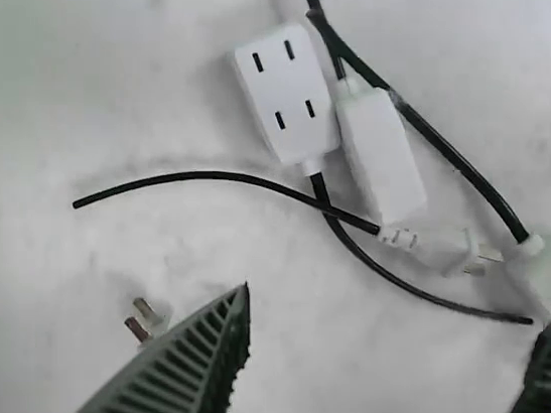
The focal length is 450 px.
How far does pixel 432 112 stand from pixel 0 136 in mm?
180

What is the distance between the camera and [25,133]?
0.191 metres

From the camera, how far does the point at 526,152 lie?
196 millimetres

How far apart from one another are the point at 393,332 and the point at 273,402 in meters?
0.067

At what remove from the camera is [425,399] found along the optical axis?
0.716 ft

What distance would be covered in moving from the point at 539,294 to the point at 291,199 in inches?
4.59

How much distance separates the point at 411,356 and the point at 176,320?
4.39 inches

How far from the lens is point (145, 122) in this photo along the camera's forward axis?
190 mm

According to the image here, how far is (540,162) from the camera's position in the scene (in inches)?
7.74

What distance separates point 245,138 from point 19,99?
3.65 inches

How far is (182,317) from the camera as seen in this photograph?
0.683 ft

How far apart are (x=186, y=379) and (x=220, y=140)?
120 millimetres

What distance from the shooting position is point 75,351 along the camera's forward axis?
8.29 inches

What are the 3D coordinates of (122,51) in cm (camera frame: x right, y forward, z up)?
(-6.1, 18.5, 6.2)

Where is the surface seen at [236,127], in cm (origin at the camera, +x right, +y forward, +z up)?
(-1.6, 19.1, 3.3)

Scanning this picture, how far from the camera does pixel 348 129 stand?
0.172 m

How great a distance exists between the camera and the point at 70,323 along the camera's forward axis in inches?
8.18

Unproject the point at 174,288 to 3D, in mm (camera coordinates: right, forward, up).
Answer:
(-46, 205, -37)
